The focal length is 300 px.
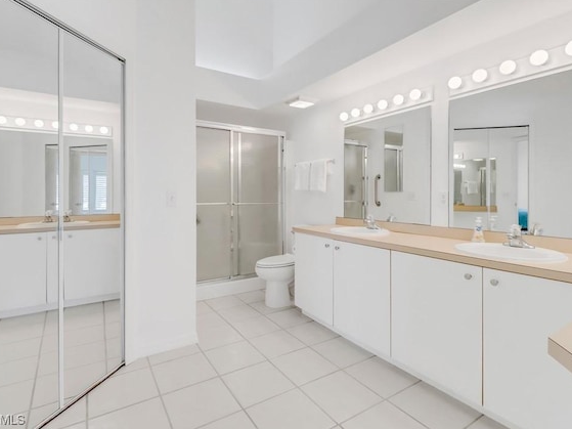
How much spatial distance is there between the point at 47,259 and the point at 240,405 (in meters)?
1.29

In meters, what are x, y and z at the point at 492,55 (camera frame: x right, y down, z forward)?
(1.34, -1.03, 1.96)

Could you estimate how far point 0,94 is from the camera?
4.42ft

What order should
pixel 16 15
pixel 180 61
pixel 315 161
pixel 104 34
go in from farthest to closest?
pixel 315 161 → pixel 180 61 → pixel 104 34 → pixel 16 15

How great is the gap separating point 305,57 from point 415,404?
2807 mm

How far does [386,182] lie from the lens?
274cm

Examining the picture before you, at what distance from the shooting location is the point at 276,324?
270 centimetres

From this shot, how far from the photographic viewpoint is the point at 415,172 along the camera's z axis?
248cm

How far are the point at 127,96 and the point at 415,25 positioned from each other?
1.91m

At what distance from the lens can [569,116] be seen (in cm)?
171

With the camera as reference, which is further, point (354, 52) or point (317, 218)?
point (317, 218)

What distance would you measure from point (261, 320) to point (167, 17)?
8.34 ft

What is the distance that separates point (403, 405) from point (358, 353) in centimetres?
58

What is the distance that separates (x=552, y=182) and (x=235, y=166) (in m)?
2.82

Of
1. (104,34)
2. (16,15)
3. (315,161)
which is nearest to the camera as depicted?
(16,15)

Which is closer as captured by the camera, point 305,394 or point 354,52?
point 305,394

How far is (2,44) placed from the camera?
4.36ft

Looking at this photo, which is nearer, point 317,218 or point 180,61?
point 180,61

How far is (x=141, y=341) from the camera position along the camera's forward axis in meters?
2.10

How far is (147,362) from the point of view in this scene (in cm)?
205

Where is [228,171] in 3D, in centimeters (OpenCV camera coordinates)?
(-67, -50, 351)

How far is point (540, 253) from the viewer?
5.19ft

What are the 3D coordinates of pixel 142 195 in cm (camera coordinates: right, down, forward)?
(-99, -13, 207)
